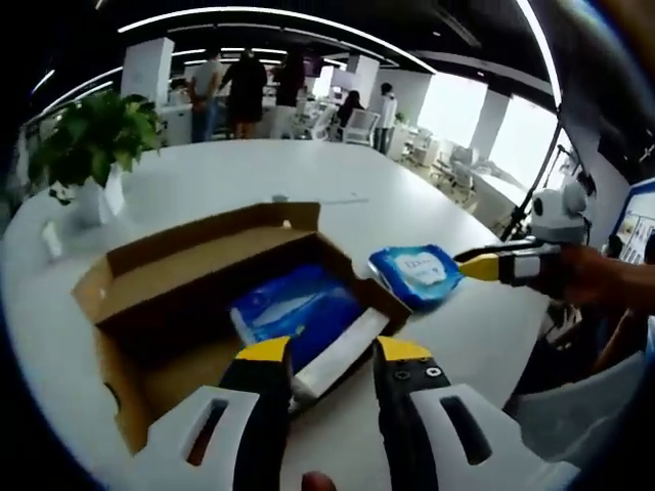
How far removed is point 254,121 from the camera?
224.0 centimetres

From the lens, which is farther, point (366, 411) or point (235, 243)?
point (235, 243)

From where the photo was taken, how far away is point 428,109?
448.4 cm

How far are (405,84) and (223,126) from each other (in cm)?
512.8

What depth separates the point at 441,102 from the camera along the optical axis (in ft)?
13.771

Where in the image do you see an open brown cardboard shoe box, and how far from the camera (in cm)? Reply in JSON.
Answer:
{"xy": [194, 268], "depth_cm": 20.0}

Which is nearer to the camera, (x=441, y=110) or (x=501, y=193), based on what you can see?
(x=501, y=193)

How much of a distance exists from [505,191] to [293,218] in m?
2.389

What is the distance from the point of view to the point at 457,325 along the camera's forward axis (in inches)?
12.00

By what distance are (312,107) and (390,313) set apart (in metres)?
4.433

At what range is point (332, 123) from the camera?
2856 millimetres

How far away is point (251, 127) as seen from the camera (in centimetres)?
232.3

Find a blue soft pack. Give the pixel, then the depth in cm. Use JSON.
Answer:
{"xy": [297, 305], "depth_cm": 21.7}

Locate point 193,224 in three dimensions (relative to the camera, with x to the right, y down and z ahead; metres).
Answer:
(-0.218, -0.031, 0.283)

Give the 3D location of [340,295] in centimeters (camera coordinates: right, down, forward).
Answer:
(0.6, 5.7, 24.0)

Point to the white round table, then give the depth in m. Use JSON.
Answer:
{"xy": [205, 194], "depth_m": 0.438}

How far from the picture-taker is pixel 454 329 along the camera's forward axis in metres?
0.298

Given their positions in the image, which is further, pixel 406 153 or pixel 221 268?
pixel 406 153

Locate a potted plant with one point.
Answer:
(97, 143)

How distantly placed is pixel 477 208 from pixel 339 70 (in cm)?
326.1

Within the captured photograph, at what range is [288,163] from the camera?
2.245 ft
